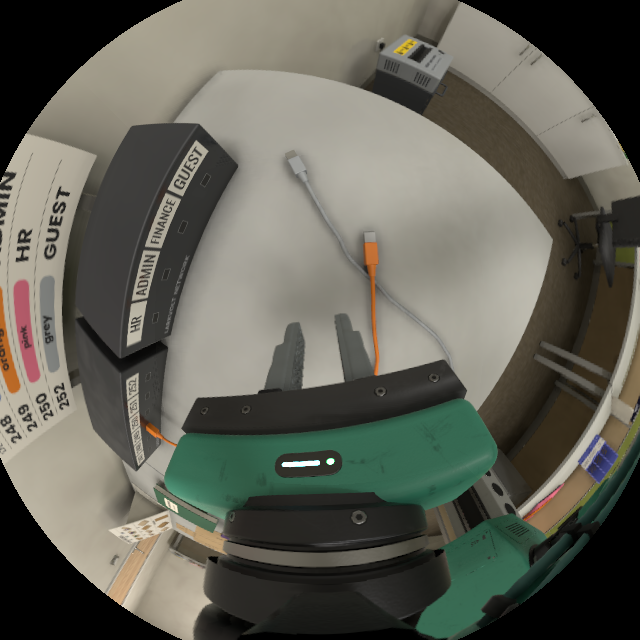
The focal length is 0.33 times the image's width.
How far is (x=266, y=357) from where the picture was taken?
0.249 m

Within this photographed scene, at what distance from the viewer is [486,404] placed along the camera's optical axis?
1074 mm

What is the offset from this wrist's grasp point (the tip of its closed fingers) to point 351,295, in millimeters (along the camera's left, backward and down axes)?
(-35, -64, -34)

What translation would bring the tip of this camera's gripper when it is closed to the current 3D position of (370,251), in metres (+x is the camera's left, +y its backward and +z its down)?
(-0.053, -0.041, -0.078)

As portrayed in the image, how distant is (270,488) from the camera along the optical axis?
42mm

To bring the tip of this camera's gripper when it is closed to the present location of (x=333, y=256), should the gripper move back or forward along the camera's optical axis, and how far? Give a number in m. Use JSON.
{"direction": "forward", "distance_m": 0.056}

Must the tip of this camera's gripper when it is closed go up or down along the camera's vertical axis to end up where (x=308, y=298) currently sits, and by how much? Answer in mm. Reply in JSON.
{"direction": "up", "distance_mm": 31}

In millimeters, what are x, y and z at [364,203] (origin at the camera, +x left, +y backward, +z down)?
(-50, -206, -130)

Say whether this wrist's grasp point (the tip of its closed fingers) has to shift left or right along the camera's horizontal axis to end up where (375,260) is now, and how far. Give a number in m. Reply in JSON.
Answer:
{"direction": "right", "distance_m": 0.058}

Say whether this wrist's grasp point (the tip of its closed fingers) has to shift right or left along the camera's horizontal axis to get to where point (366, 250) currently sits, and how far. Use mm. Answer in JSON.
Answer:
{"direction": "right", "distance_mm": 49}

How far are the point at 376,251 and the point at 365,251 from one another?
12 mm

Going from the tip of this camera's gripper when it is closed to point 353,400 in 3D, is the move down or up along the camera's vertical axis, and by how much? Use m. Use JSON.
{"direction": "down", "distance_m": 0.020}

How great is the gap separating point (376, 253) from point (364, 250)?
1.3 cm

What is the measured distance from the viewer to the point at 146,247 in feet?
0.458

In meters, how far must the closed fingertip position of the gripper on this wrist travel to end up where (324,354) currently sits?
0.086

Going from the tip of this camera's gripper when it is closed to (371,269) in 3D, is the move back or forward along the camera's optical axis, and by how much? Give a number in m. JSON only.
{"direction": "forward", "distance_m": 0.046}

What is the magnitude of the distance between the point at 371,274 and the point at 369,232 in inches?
1.78

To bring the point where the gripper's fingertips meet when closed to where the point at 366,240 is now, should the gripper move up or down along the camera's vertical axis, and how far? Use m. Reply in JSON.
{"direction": "up", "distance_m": 0.090}

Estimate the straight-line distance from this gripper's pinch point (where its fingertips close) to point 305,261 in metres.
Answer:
0.093

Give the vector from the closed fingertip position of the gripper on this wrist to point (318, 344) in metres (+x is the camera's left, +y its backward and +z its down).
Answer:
(0.001, -0.077, 0.021)
